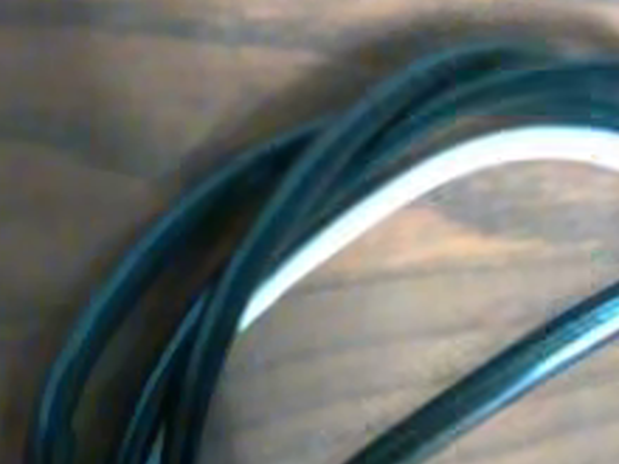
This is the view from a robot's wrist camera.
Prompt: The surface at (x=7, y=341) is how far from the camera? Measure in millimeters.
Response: 97 millimeters

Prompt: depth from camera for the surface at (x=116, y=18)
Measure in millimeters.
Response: 107 millimeters

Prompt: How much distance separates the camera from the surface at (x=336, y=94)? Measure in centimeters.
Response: 12.2 centimeters

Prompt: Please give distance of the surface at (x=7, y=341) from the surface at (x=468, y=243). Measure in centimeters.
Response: 6.5 centimeters

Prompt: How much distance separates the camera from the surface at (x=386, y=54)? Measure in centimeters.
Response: 12.6 centimeters

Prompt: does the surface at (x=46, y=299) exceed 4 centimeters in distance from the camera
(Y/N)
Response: Y

